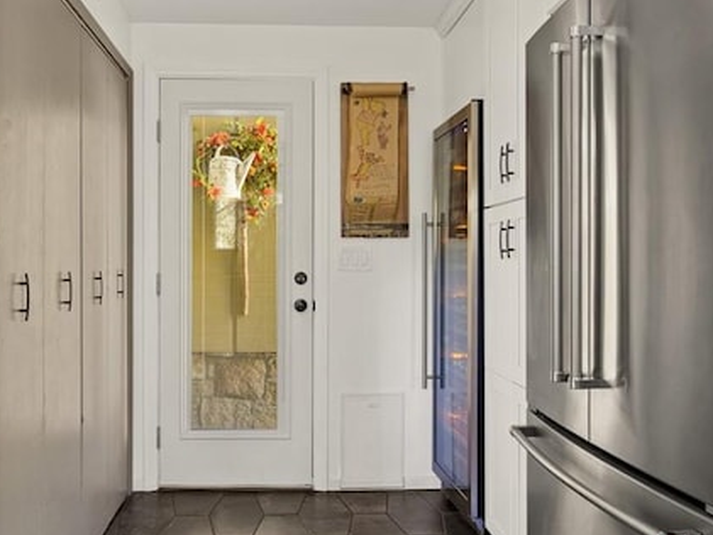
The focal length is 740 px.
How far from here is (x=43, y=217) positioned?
225 centimetres

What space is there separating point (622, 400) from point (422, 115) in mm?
2610

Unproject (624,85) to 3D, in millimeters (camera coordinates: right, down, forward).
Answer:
(519, -356, 1481)

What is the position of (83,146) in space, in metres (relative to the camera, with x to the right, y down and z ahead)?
(-1.04, -0.46, 2.72)

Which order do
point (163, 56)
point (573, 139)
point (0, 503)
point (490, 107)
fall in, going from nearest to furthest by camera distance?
point (573, 139) → point (0, 503) → point (490, 107) → point (163, 56)

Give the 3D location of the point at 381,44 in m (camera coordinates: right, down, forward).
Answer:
(0.13, -1.17, 3.85)

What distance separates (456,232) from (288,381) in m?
1.21

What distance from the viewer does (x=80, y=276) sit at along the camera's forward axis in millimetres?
2689

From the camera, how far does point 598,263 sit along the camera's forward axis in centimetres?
153

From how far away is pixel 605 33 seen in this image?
1.53 meters

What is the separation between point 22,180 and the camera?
6.71 ft

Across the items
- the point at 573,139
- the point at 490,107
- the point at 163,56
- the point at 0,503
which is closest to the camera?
the point at 573,139

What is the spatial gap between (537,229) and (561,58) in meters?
0.45

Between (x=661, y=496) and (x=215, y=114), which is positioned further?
(x=215, y=114)

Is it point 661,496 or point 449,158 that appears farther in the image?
point 449,158

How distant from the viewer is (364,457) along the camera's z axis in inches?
152

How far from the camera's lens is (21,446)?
80.5 inches

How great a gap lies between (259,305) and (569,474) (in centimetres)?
241

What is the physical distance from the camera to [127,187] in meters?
3.56

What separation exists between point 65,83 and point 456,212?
1763 mm

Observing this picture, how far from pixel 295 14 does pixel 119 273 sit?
60.5 inches

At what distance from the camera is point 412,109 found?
3.87 meters

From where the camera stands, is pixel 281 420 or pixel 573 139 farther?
pixel 281 420
